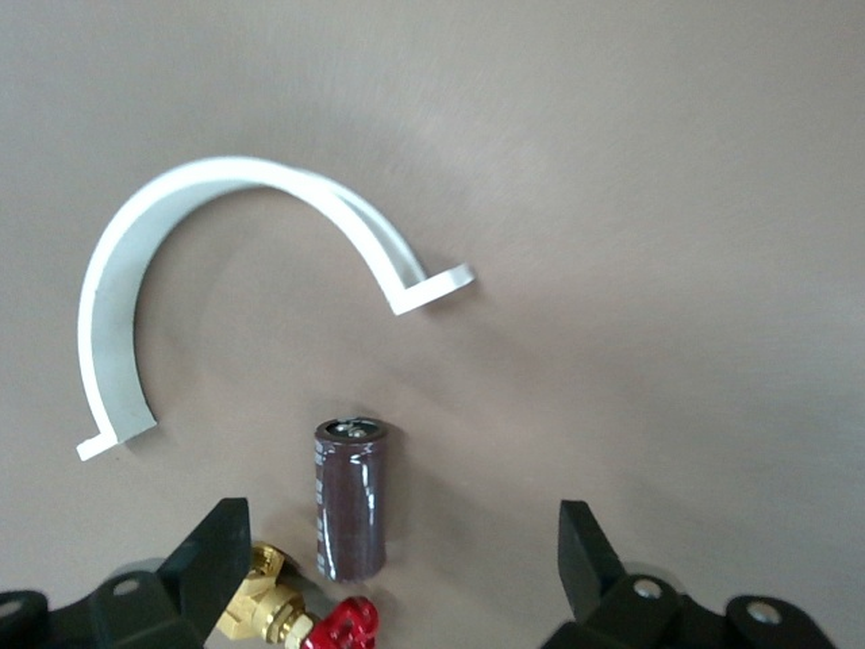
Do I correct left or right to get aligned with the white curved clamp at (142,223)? The lateral correction needed for the white curved clamp at (142,223) is to the left.
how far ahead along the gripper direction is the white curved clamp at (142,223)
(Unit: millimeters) The fingertips would come level with the white curved clamp at (142,223) after a forward move of 66 millimeters.
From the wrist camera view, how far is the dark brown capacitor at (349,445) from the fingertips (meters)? Right now, the dark brown capacitor at (349,445) is 0.052 meters from the gripper tips.
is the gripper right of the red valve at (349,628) Yes
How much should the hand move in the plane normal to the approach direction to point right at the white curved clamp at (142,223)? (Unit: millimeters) In the tool frame, pointing the fingers straight at the white curved clamp at (142,223) calls for a shift of 115 millimeters left and 102 millimeters up.
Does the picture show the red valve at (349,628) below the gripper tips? Yes.
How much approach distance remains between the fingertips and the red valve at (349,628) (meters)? Along the tool axis, the red valve at (349,628) sits beyond the tool tip by 0.045 meters.
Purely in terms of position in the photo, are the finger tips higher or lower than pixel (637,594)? In the photo, the finger tips appear higher than pixel (637,594).
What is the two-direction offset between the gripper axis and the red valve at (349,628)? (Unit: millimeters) The in-plane displacement from the gripper axis to the red valve at (349,628) amounts to 26 millimeters left and 65 millimeters down.
